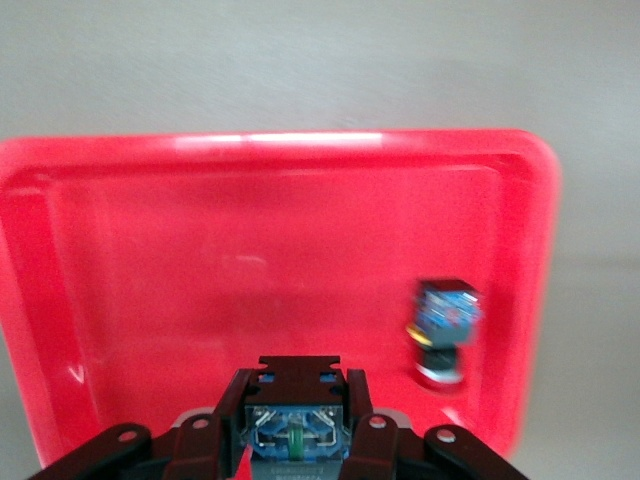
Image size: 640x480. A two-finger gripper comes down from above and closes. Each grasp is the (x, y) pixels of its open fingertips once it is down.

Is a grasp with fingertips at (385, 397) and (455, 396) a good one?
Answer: No

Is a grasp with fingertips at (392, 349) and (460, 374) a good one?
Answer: Yes

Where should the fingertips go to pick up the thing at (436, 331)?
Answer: [[383, 333], [480, 329]]

